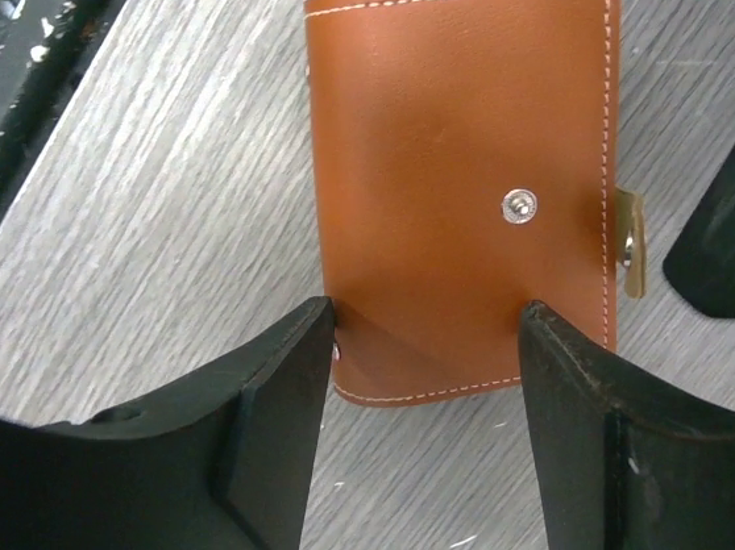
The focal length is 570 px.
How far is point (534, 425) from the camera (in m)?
0.128
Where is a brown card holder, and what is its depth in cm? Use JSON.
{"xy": [465, 65], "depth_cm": 12.5}
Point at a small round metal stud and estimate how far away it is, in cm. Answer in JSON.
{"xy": [519, 201], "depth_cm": 13.7}
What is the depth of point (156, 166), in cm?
15.4
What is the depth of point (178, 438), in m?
0.061
